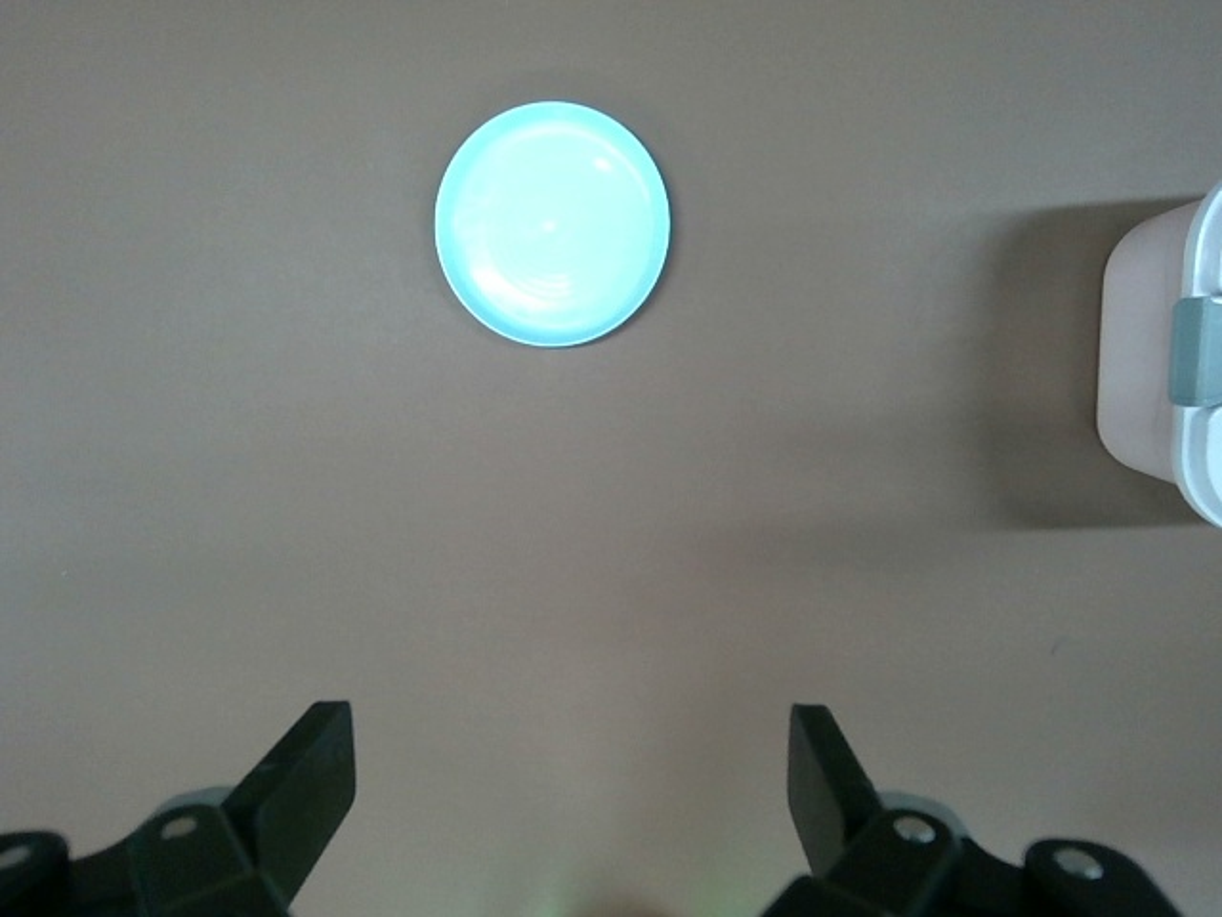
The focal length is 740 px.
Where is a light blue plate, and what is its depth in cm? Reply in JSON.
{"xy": [554, 211], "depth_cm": 58.5}
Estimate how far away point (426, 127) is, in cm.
58.7
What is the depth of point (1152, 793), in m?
0.644
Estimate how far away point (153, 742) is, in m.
0.685
